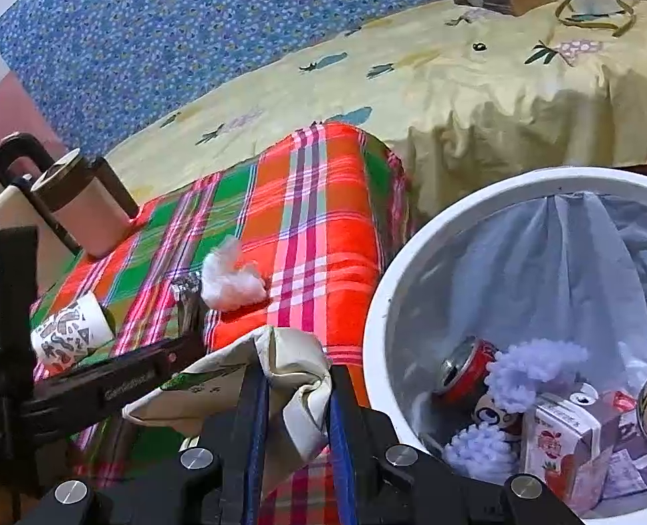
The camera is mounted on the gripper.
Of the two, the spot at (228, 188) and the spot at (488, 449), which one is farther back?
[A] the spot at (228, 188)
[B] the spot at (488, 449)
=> A
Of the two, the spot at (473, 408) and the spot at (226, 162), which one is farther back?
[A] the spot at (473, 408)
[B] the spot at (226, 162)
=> B
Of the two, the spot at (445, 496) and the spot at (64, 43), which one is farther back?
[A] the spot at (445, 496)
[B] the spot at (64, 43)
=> B
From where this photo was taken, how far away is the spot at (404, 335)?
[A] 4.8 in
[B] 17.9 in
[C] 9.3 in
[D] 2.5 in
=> C
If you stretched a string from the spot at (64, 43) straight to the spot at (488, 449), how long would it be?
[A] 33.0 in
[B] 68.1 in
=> B
